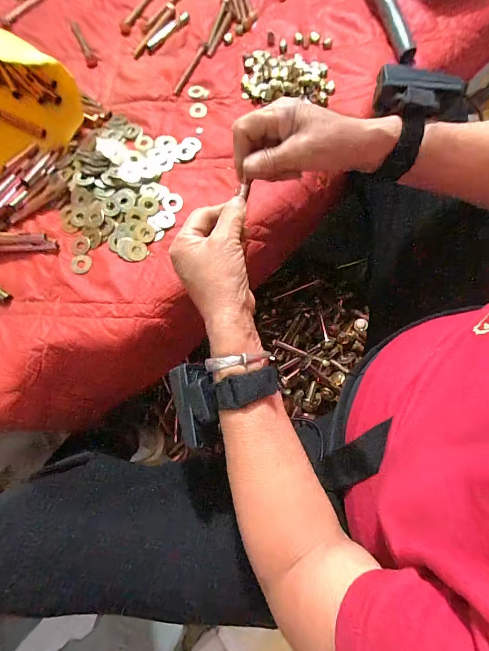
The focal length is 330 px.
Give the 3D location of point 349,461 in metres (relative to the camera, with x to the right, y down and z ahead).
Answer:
(0.092, 0.119, 0.291)

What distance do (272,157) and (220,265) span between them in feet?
0.373

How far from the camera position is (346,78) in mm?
463

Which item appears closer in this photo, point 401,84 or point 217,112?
point 401,84

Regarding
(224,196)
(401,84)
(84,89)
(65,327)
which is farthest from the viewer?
(84,89)

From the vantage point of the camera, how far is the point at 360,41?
489 mm

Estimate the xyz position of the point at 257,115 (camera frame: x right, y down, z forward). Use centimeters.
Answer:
(1.1, -18.1, 28.7)

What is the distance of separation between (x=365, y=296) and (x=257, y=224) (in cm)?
29.8

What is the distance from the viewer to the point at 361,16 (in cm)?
49.4

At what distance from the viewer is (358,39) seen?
1.608ft

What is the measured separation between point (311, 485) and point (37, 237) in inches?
15.51

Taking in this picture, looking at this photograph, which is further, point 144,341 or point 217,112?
point 217,112

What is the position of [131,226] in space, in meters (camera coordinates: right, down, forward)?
(-0.135, -0.120, 0.399)

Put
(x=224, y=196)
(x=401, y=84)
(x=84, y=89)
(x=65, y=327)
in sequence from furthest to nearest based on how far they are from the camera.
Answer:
(x=84, y=89) → (x=224, y=196) → (x=65, y=327) → (x=401, y=84)

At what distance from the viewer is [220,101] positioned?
0.459 meters

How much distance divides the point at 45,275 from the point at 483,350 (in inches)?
17.36

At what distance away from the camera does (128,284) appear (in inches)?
15.04

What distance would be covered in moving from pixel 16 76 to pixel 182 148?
228mm

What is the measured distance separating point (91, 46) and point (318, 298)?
0.533 meters

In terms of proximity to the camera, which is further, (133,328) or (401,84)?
(133,328)

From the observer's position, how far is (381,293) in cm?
60.6

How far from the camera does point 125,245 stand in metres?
0.395

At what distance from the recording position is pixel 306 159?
11.63 inches
